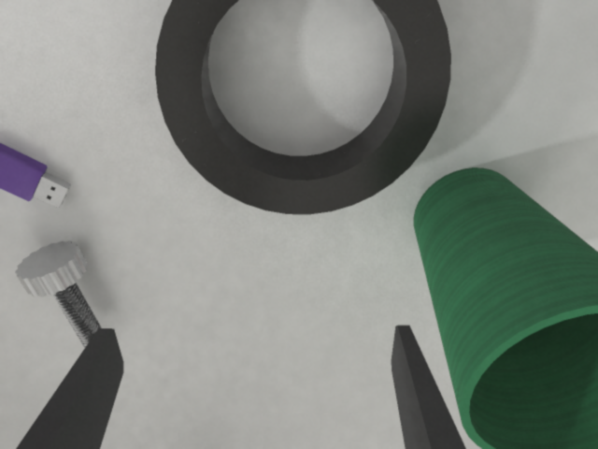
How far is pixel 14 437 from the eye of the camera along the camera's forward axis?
1.061ft

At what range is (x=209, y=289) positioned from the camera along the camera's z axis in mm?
267

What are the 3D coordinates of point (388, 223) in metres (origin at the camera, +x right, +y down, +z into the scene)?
(0.044, -0.001, 0.250)

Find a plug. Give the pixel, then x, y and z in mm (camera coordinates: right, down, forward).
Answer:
(30, 178), at (-117, -20, 220)

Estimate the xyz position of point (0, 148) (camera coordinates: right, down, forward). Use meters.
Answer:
(-0.126, -0.032, 0.215)

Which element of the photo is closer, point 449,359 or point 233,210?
point 449,359

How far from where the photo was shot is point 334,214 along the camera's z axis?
24.6 centimetres

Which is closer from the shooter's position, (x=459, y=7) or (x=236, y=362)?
(x=459, y=7)

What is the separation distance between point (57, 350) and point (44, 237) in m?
0.077

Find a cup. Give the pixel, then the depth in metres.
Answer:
(505, 298), 0.156 metres

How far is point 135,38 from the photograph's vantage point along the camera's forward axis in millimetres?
199

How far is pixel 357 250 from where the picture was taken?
258 mm

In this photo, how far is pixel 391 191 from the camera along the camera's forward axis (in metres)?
0.241

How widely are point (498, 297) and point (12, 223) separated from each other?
8.48 inches

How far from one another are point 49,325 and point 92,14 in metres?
0.167

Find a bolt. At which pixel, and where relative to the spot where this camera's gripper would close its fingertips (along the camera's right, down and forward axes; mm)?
(59,278), offset (-97, -3, 113)

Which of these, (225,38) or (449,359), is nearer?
(449,359)

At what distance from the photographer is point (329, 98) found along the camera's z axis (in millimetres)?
215

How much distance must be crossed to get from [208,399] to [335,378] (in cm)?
8.0

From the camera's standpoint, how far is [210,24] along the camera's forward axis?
175 mm
